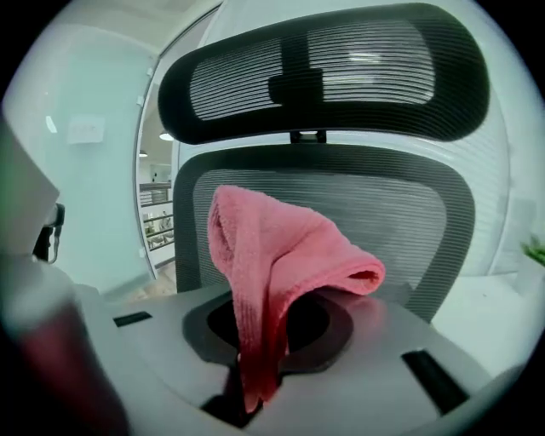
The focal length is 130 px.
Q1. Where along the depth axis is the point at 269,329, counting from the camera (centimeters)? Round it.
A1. 6cm

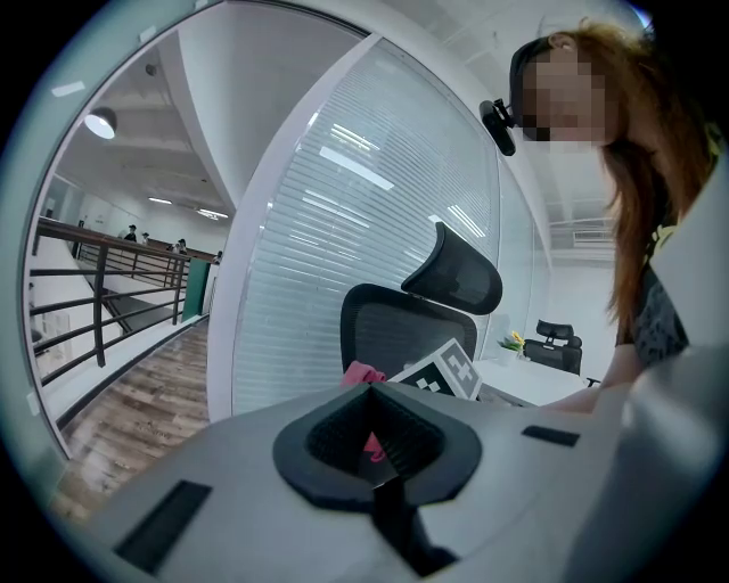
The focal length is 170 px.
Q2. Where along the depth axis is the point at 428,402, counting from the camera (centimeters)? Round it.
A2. 8cm

